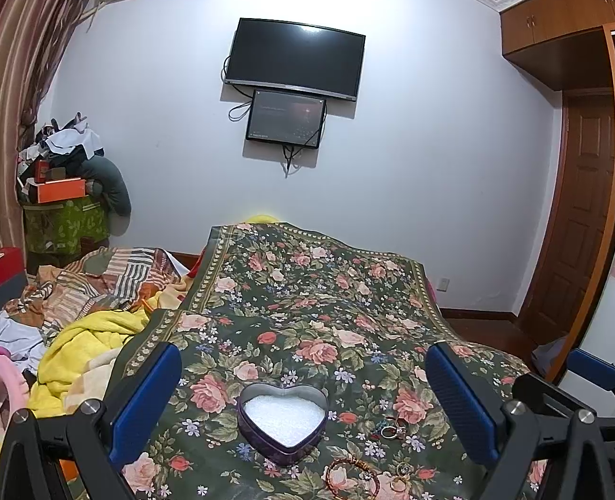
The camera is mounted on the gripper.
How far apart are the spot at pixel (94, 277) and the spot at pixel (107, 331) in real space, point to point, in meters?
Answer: 0.609 metres
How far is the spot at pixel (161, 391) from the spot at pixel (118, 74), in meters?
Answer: 2.034 metres
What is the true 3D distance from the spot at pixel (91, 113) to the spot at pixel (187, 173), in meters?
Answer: 0.846 metres
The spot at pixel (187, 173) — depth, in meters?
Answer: 1.552 metres
